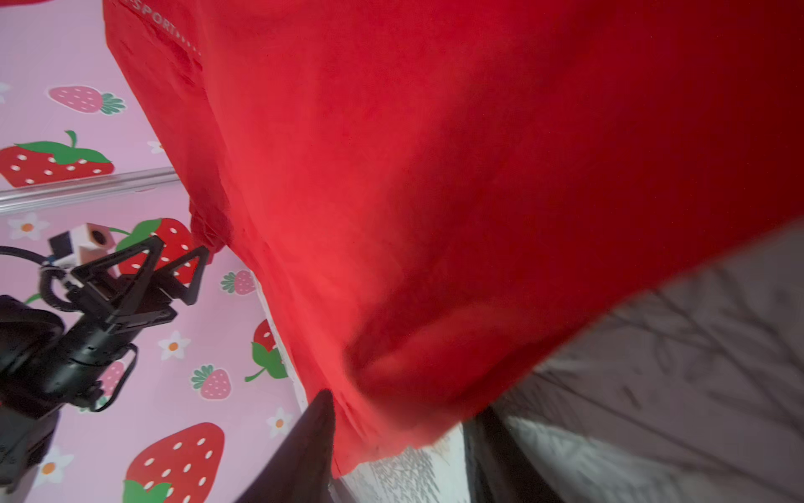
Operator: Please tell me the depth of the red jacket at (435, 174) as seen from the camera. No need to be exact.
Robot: The red jacket at (435, 174) sits about 7cm away.
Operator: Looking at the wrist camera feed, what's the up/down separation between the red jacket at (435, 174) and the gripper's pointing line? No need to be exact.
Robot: You need 7cm up.
